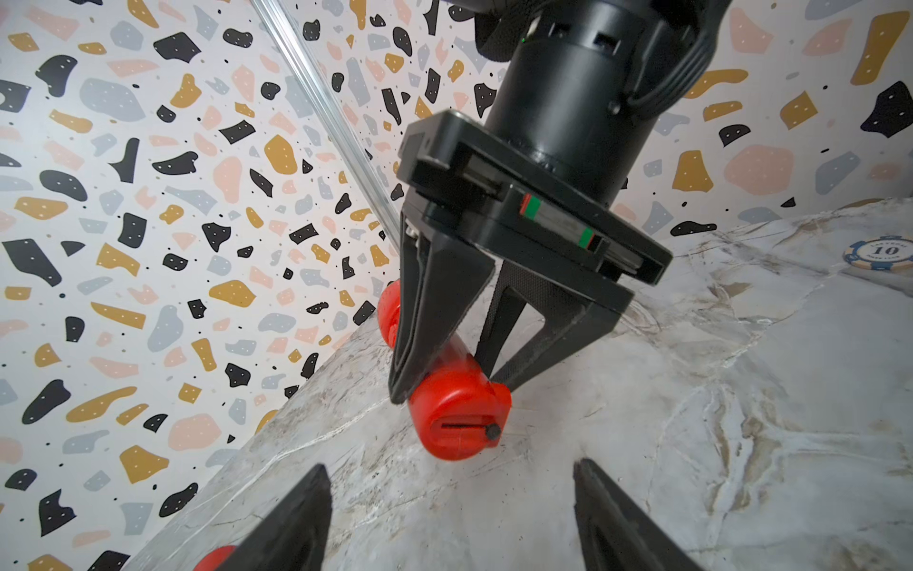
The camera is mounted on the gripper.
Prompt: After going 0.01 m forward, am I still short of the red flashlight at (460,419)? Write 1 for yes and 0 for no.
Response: 1

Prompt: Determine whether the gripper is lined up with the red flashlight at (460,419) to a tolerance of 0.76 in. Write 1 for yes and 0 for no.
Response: 1

